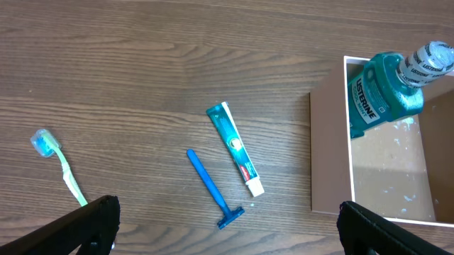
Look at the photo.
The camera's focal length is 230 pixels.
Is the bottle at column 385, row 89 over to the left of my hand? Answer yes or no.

no

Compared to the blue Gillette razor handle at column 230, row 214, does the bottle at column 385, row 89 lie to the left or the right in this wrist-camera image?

right

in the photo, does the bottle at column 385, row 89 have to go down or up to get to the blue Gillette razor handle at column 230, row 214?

down

